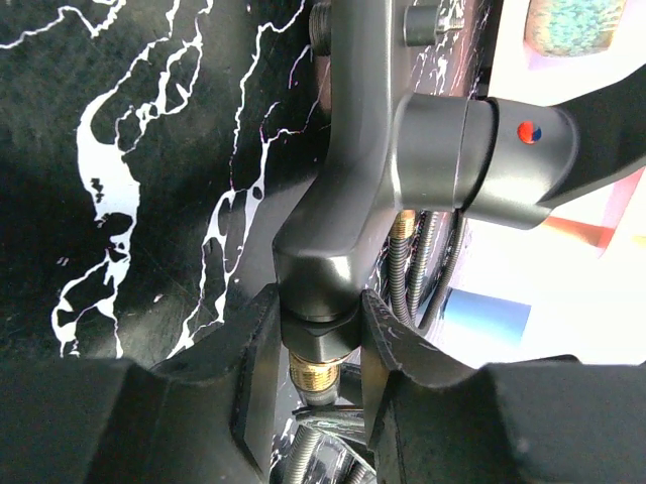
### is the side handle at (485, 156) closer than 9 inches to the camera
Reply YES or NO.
YES.

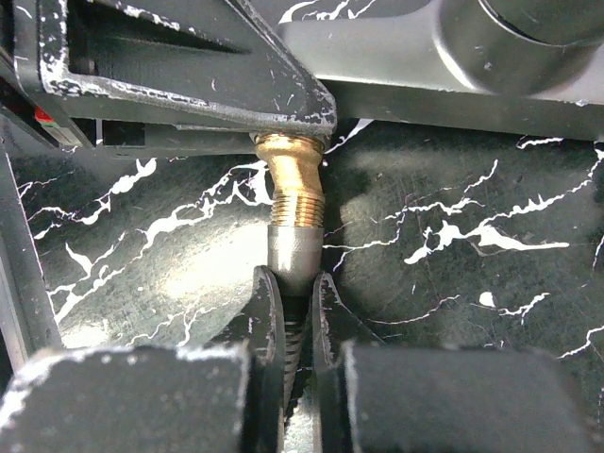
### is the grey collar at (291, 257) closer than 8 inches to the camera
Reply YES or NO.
YES.

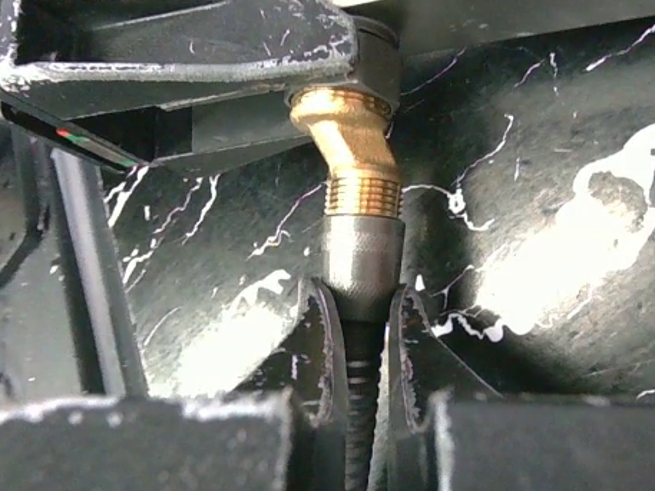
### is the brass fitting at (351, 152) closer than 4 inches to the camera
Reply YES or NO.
NO.

